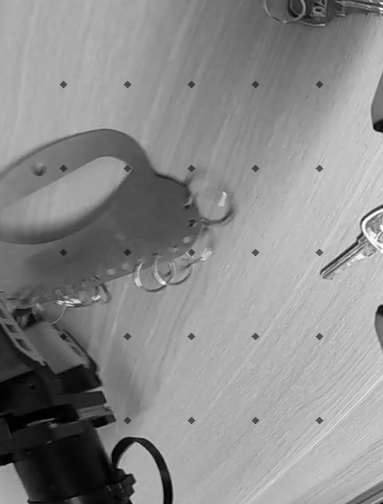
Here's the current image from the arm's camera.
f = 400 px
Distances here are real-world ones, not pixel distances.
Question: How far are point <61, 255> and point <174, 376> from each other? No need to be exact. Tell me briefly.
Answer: Going straight from point <61, 255> to point <174, 376> covers 4 inches.

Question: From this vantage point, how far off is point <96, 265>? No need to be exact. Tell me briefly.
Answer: The depth at point <96, 265> is 9 inches.

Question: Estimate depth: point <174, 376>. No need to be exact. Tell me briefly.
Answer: From the lens, point <174, 376> is about 11 inches away.

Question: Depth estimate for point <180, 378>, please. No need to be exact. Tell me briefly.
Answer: From the lens, point <180, 378> is about 11 inches away.

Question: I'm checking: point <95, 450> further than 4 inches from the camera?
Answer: Yep.

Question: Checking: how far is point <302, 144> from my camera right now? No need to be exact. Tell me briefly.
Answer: From the lens, point <302, 144> is about 7 inches away.

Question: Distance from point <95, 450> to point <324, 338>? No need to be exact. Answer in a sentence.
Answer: The segment joining point <324, 338> and point <95, 450> has a length of 6 inches.

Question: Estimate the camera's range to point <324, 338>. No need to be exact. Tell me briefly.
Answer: Point <324, 338> appears at a camera distance of 9 inches.

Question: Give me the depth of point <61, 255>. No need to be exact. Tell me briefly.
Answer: The camera's distance to point <61, 255> comes out to 10 inches.

